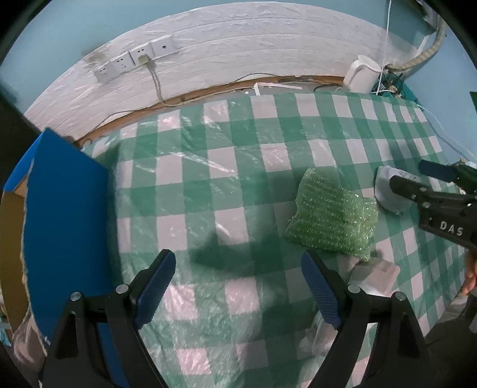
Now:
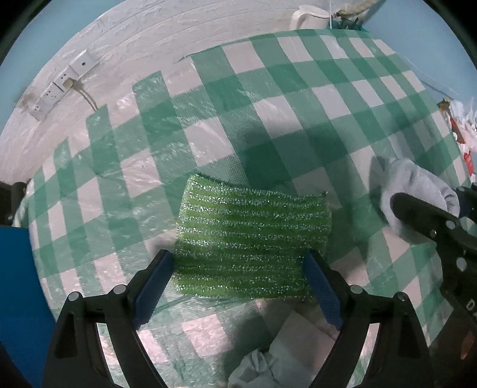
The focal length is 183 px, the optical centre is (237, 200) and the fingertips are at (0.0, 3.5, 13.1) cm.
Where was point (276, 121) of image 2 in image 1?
[356, 153]
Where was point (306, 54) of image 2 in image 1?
[374, 114]
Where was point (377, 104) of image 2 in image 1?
[408, 157]
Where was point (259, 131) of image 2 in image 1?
[348, 156]
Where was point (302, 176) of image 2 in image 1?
[366, 189]
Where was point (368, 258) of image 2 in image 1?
[394, 246]
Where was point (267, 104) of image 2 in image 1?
[353, 142]
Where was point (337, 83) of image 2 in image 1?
[388, 138]
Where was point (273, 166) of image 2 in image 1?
[353, 179]
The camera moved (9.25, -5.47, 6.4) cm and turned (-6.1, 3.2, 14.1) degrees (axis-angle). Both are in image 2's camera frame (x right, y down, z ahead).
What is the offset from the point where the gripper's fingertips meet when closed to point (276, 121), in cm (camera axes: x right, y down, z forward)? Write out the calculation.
In image 1: (356, 153)
Lens distortion: too large to triangulate
Depth ≈ 13.1 cm
Right of the camera ≈ 3.1 cm
Down from the camera ≈ -6.2 cm
Offset = (right, down, depth) - fingertips = (3.1, -6.2, 13.1) - (0.0, 3.5, 13.1) = (3.1, -9.7, 0.0) cm
Would closing now pinch that exact spot? no
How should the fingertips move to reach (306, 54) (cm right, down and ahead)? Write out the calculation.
In image 1: (374, 114)
Lens distortion: too large to triangulate
Depth ≈ 13.4 cm
Right of the camera ≈ 7.1 cm
Down from the camera ≈ -15.1 cm
Offset = (right, down, depth) - fingertips = (7.1, -15.1, 13.4) - (0.0, 3.5, 13.1) = (7.1, -18.6, 0.3) cm
Would closing now pinch that exact spot? no
